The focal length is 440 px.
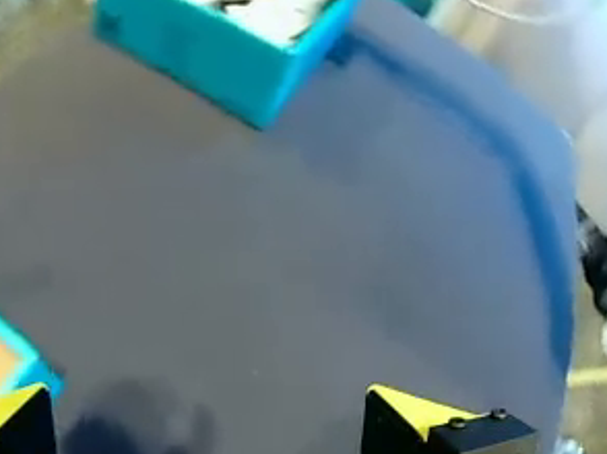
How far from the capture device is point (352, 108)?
2.265 ft

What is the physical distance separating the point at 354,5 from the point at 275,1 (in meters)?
0.186

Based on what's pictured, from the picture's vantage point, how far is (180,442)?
0.367 metres

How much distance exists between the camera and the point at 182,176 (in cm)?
50.6

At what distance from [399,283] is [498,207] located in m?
0.302

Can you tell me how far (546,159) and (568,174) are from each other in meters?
0.097

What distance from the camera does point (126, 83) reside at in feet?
1.780

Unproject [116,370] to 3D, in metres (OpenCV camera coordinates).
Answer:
(-0.174, 0.139, 0.374)

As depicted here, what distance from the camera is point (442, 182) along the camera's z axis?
692 mm

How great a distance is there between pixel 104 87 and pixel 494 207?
25.79 inches

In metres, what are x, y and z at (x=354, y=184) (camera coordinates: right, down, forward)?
(0.072, -0.058, 0.607)

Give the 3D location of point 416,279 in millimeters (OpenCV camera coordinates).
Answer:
(153, 69, 573)

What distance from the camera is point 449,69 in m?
0.905

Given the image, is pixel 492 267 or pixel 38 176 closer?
pixel 38 176

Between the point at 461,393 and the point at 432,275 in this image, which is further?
the point at 432,275

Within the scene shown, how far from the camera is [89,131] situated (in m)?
0.485

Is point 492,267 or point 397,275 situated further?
point 492,267

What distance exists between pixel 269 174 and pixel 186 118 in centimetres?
13.3

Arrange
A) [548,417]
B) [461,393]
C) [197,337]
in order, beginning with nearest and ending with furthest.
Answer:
[197,337] < [461,393] < [548,417]

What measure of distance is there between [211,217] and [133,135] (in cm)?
14.8

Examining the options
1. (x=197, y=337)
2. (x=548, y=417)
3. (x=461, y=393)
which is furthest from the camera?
(x=548, y=417)

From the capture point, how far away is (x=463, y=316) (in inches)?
22.78

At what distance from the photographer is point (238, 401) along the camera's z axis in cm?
40.9
